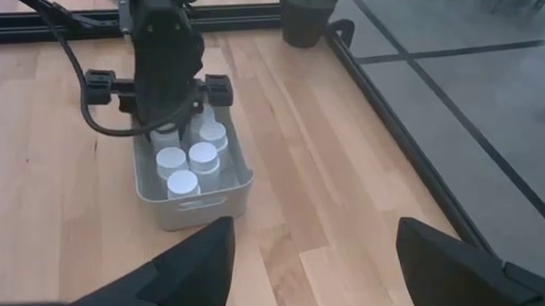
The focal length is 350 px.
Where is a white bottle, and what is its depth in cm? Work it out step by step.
Position in the image: (182, 183)
Edges: (167, 186), (196, 181)
Size in pixels = sqrt((196 - 167)^2 + (186 - 181)^2) = 29 px
True size ≈ 3.5 cm
Depth = focal length * true size / size in pixels = 350 * 3.5 / 29 = 42.2 cm
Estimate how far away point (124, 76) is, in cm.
62.5
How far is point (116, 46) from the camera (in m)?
0.675
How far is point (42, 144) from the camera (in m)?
0.511
